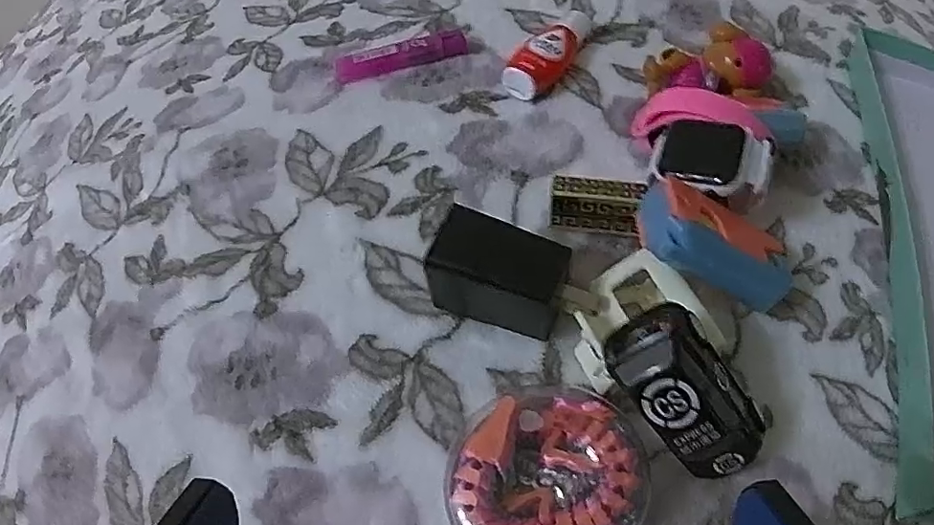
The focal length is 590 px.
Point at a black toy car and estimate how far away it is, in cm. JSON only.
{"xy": [681, 394], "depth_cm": 17.7}
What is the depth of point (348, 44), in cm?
35.2
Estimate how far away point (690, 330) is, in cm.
18.3
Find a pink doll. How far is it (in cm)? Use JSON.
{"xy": [715, 62], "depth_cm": 28.0}
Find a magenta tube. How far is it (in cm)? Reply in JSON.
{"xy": [401, 54], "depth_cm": 32.8}
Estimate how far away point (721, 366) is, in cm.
19.1
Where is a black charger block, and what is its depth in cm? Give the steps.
Position in the image: (497, 273)
Opposite edges: (428, 249), (560, 300)
Span in pixels = √((560 - 428)² + (300 - 249)²) = 142 px
Actual span ≈ 5.3 cm
Depth = focal length × actual span / span in pixels = 590 × 5.3 / 142 = 22.0 cm
